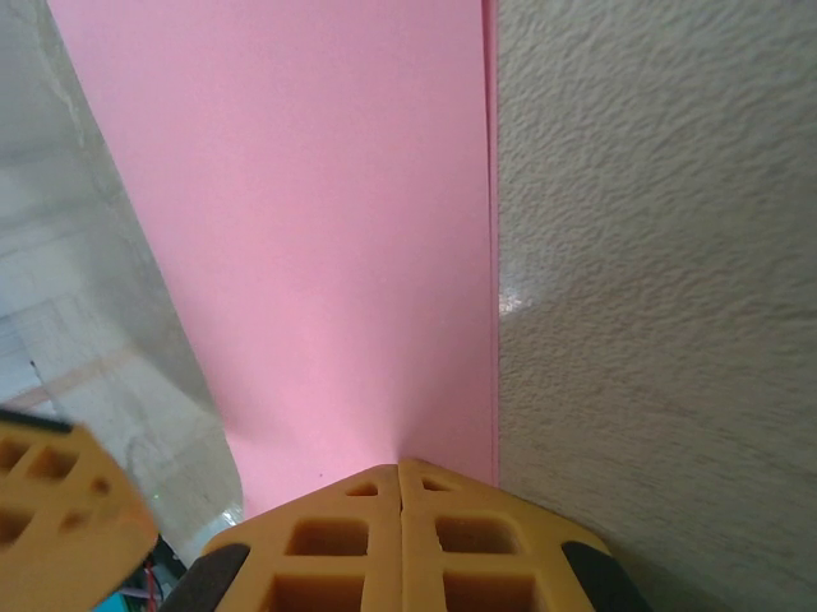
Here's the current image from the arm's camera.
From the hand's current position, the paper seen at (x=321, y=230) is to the left.
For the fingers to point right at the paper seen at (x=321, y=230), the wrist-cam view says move up.
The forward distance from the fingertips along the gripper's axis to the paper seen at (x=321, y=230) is 0.006 m.
